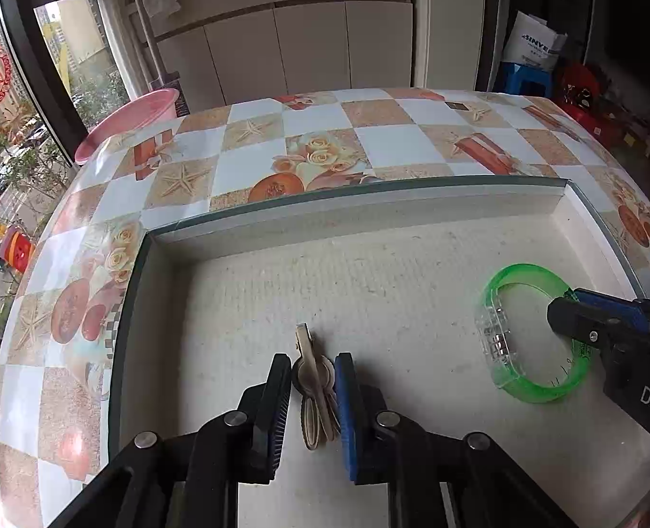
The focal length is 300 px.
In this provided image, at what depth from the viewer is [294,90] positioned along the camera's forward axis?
3.886 feet

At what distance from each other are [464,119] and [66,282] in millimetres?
406

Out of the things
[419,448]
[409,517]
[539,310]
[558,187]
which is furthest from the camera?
[558,187]

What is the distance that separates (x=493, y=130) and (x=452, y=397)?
279 mm

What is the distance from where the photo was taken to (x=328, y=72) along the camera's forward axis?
1.124 metres

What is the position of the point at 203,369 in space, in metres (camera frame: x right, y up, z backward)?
(-0.061, -0.052, -0.133)

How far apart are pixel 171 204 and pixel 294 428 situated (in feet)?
0.623

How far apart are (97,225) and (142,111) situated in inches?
35.48

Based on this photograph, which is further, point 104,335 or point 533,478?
point 104,335

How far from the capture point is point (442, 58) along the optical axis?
96.3 cm

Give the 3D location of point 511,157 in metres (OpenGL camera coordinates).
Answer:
(0.177, 0.104, -0.227)

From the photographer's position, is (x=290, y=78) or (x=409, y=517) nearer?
(x=409, y=517)

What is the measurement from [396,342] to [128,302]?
5.26 inches

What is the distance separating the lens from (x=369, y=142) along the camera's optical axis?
0.789 feet

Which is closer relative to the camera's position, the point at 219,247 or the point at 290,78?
the point at 219,247

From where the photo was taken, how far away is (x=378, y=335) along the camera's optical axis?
137 mm

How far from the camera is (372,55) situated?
1061 mm

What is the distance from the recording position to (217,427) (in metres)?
0.066

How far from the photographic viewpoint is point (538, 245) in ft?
0.535

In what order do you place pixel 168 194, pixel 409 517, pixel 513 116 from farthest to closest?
pixel 513 116 → pixel 168 194 → pixel 409 517

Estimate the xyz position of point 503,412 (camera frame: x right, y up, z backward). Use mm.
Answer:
(85, -67, -107)

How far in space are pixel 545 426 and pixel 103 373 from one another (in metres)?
0.243

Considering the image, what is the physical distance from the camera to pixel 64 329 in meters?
0.143
